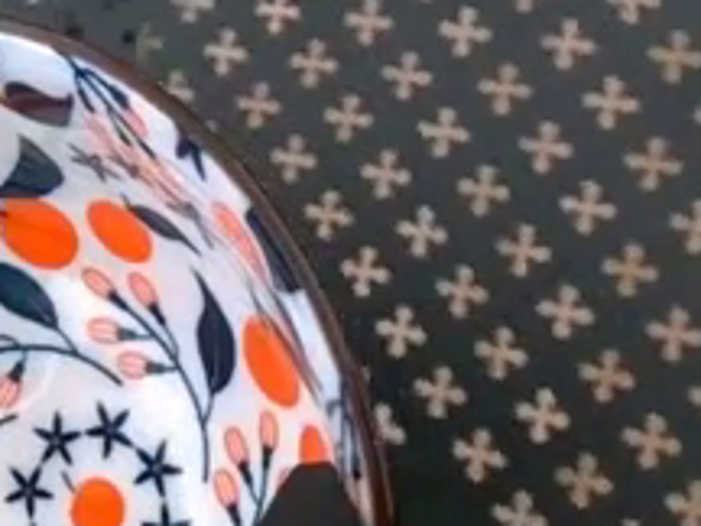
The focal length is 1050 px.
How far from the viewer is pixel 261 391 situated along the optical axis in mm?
134

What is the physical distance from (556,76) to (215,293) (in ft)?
0.219

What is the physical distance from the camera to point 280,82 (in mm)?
180

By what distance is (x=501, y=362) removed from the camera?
0.165 metres

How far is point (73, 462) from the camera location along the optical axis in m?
0.149

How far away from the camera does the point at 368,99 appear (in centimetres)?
17.5

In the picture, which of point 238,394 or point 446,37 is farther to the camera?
point 446,37

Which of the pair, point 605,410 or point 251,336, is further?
point 605,410

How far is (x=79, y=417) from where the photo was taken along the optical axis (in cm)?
14.9

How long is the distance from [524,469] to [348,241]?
4.6cm

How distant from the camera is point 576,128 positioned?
165mm

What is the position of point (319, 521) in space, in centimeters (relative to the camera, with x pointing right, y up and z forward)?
(-0.3, -2.2, 8.8)

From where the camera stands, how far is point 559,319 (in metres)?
0.163

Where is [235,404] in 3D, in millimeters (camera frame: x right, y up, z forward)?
(-16, -19, 139)

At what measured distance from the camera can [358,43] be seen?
6.95 inches

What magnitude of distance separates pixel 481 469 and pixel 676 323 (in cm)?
3.6

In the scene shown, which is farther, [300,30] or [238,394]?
[300,30]

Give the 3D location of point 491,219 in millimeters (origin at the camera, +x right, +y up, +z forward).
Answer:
(22, 7, 168)

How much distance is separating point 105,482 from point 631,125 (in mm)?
94

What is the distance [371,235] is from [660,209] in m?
0.044

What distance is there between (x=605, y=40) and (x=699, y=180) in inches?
1.01
